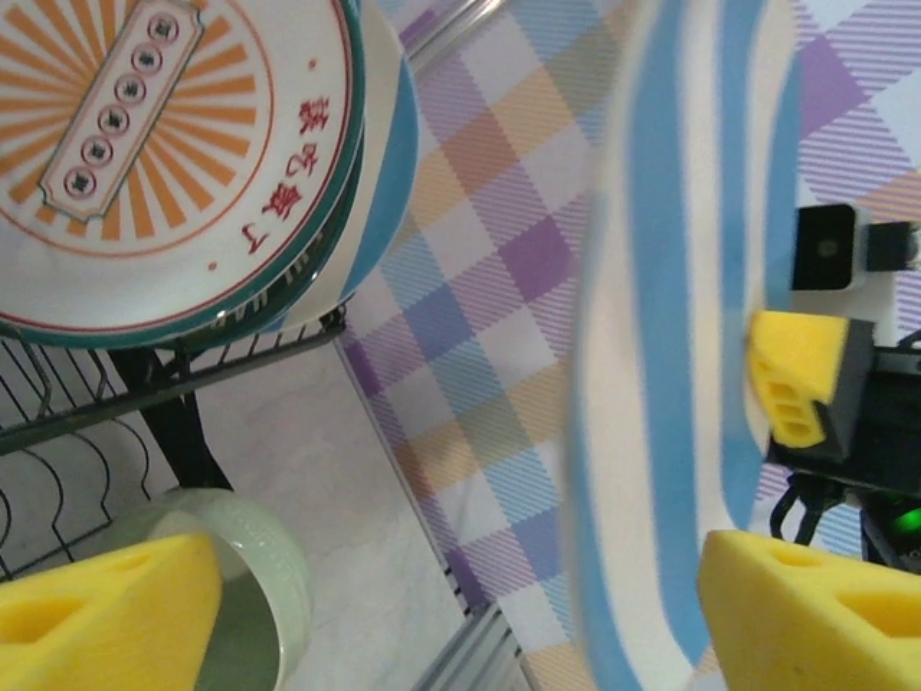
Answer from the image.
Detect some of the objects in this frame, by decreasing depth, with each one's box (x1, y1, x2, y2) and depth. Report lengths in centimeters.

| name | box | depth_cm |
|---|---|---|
| checkered tablecloth | [345, 0, 921, 690] | 82.5 |
| black wire dish rack | [0, 307, 345, 580] | 43.0 |
| pale green cup | [104, 489, 312, 691] | 39.2 |
| white orange plate | [0, 0, 364, 347] | 22.3 |

